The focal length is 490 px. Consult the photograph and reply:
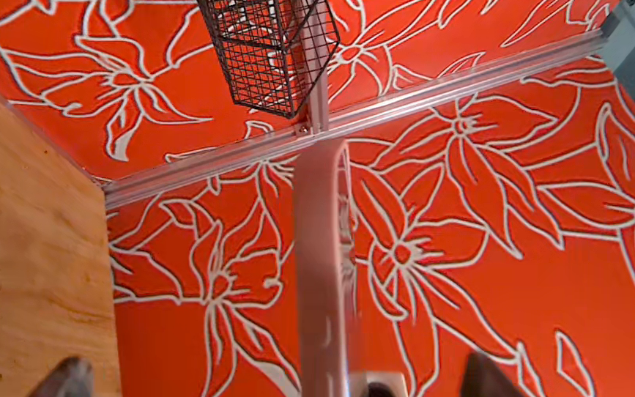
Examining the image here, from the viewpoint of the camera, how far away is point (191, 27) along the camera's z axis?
579 mm

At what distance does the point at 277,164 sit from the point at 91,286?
0.368 meters

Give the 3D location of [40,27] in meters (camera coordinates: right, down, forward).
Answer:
(-0.307, -0.176, 0.495)

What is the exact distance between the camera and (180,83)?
0.673 m

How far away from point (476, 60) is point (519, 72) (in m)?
0.095

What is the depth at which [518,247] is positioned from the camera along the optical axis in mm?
840

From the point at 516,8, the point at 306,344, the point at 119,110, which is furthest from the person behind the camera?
the point at 516,8

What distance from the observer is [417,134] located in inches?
35.64

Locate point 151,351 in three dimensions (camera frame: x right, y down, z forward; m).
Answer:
(-0.265, 0.222, 0.811)

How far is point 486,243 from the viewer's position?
0.843m

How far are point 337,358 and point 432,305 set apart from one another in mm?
729

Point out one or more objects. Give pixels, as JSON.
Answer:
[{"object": "phone case", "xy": [318, 286]}]

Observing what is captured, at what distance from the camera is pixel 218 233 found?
0.865 meters

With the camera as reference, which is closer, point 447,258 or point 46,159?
point 46,159

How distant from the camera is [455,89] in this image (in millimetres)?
916

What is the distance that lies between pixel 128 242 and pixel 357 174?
0.417 metres

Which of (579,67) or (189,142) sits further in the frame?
(579,67)

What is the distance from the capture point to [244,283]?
83.8 centimetres
